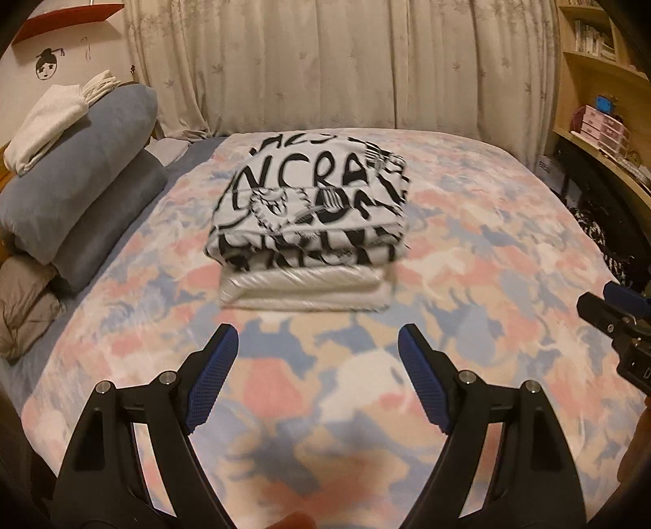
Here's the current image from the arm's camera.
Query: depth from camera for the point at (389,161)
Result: About 43.9 cm
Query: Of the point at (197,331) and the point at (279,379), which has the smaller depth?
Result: The point at (279,379)
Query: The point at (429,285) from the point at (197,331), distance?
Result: About 42.2 cm
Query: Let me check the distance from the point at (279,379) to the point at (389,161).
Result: About 41.9 cm
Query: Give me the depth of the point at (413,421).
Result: About 26.1 cm
